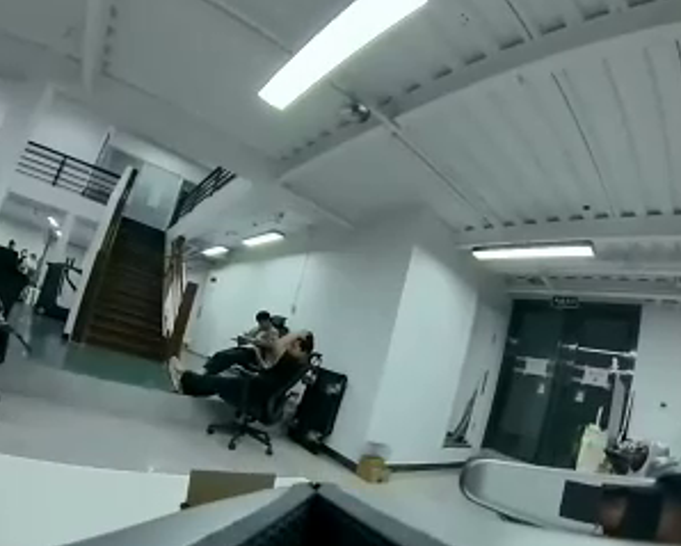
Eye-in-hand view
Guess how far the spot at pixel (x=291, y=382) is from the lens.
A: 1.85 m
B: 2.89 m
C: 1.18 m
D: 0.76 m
B: 2.89 m
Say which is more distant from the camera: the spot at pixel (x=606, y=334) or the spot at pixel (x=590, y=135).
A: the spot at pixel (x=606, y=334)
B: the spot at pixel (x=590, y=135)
A: the spot at pixel (x=606, y=334)
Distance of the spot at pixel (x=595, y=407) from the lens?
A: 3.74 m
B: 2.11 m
A: 3.74 m
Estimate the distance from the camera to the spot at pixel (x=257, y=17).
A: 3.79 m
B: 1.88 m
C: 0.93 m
B: 1.88 m
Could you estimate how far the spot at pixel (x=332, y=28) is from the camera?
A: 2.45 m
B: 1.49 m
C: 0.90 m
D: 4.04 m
B: 1.49 m
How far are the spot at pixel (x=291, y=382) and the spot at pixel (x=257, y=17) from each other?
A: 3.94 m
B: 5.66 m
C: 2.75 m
C: 2.75 m
